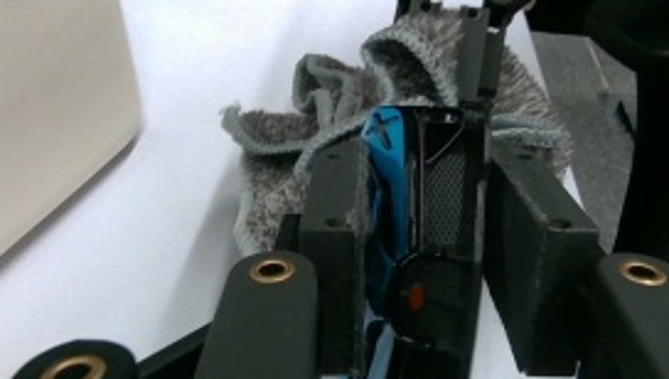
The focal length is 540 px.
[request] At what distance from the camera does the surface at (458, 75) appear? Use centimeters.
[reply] 14.8 cm.
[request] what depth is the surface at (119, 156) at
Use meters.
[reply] 0.280 m.
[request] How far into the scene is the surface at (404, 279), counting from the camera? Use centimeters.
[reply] 9.5 cm.
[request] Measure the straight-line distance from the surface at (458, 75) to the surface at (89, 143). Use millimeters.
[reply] 179 mm.
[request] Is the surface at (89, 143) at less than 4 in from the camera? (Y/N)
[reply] N.
